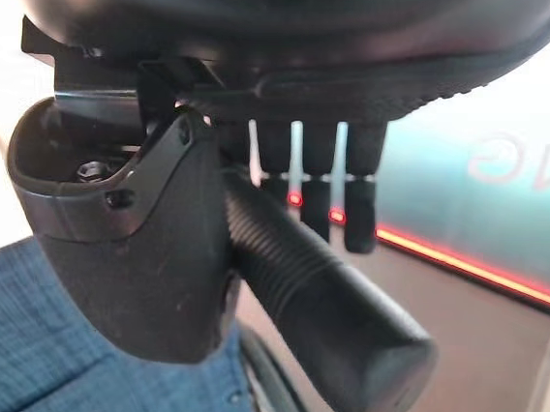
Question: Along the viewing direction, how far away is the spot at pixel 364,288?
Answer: about 2.9 inches

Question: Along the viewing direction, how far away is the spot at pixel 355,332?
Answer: about 2.5 inches

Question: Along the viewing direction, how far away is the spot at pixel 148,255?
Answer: about 2.6 inches

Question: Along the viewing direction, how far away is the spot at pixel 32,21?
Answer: about 2.2 inches

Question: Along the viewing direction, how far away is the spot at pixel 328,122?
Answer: about 3.6 inches

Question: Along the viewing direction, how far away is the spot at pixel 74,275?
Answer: about 2.6 inches

